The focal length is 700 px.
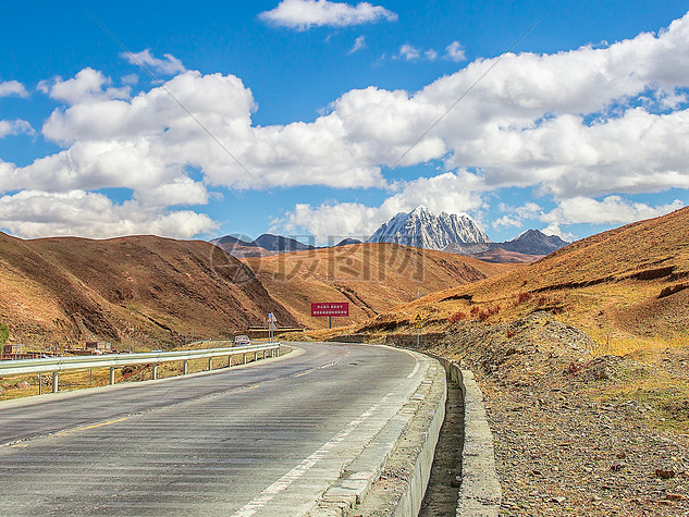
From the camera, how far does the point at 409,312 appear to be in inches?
2700

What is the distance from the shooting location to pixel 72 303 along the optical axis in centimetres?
7543

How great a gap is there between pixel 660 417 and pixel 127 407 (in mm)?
8923

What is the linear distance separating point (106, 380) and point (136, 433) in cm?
3101

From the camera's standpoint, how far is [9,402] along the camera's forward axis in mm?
14738

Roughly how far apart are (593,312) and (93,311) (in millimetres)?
58827

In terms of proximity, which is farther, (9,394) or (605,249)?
(605,249)

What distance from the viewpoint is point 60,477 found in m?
6.58

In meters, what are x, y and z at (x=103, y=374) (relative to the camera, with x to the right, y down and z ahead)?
(-14.83, 7.18, 43.04)

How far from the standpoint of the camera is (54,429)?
32.4 ft

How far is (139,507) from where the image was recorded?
5.46 metres

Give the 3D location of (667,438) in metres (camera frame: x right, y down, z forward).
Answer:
(4.16, 2.31, 9.25)

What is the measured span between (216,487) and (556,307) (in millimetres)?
36075

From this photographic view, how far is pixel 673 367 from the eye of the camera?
16.1m

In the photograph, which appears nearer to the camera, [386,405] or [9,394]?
[386,405]

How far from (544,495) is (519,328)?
21.0 meters

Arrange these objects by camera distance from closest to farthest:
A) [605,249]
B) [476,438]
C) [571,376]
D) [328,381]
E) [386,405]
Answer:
[476,438]
[386,405]
[571,376]
[328,381]
[605,249]

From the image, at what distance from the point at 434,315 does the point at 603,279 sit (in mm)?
15707

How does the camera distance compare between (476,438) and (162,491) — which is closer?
(162,491)

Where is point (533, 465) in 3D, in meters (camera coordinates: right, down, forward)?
(2.18, 2.39, 8.25)

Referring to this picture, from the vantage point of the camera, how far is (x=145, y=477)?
6.60 meters

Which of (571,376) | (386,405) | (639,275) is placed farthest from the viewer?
(639,275)

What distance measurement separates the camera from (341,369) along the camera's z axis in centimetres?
2411
